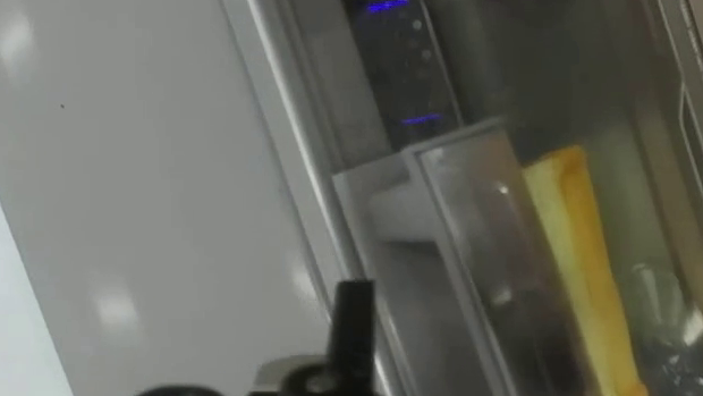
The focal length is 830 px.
**Next, the distance between pixel (499,104) and the slice near (591,286). Measure in m.**
It comes to 0.102 m.

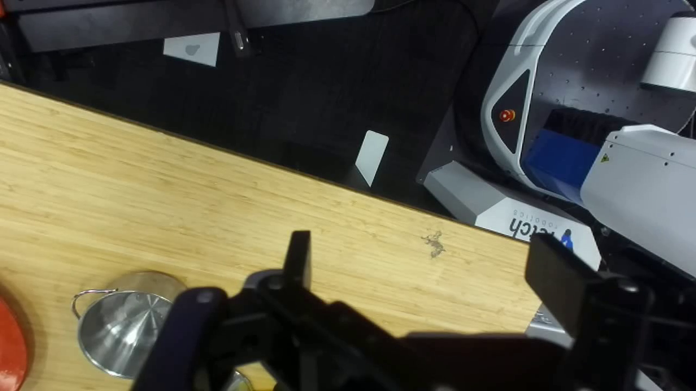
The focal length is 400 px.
**Next, the distance between pixel (219,317) and pixel (534,207). Measure in m.**
It comes to 1.038 m.

